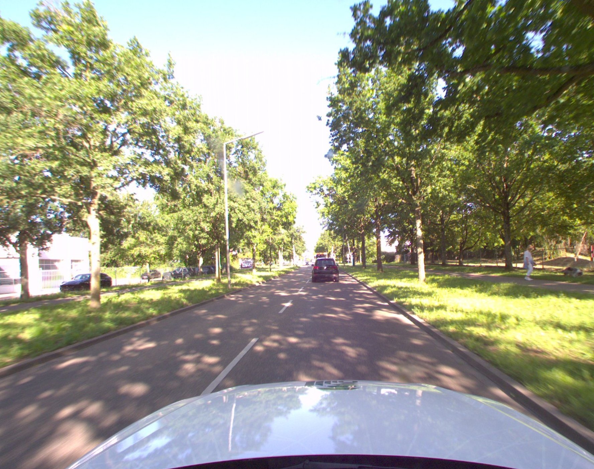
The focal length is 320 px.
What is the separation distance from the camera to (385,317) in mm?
8049

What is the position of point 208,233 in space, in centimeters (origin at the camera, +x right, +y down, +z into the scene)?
(-607, 1, 2332)

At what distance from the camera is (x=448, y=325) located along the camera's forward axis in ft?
19.3

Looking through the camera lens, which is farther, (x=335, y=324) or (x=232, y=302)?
(x=232, y=302)

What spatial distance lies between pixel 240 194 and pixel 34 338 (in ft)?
55.3

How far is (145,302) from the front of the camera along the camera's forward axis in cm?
1218

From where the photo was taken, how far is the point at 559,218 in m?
20.5

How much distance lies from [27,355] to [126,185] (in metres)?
7.12

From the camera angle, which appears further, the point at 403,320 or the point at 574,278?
the point at 574,278

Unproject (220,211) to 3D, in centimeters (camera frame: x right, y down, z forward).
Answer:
(-443, -130, 2000)

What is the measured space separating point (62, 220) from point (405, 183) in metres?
18.9

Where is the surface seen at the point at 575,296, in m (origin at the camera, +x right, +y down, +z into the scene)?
(7.80, 1.71, 8.29)

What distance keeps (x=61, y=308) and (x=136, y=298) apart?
2.39 m

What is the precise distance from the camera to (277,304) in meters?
11.2

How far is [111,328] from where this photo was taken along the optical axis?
314 inches

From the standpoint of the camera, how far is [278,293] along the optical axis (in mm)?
15119

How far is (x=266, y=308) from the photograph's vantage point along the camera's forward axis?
33.7ft

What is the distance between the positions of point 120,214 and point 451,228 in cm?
4206

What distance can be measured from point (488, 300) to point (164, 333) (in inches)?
357

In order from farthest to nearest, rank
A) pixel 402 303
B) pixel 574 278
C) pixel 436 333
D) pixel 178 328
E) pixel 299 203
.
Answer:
1. pixel 299 203
2. pixel 574 278
3. pixel 402 303
4. pixel 178 328
5. pixel 436 333

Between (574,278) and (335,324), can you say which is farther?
(574,278)

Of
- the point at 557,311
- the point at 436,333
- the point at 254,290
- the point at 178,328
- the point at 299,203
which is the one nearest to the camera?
the point at 436,333

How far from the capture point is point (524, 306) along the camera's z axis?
787cm
